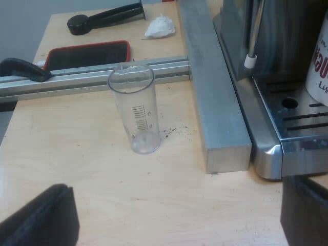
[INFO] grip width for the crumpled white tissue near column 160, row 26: 5.3cm.
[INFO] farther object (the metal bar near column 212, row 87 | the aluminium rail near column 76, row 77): The aluminium rail.
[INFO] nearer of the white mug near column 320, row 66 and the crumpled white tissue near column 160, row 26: The white mug.
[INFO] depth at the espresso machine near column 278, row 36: 37.1cm.
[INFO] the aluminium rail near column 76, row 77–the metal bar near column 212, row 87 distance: 21.9cm.
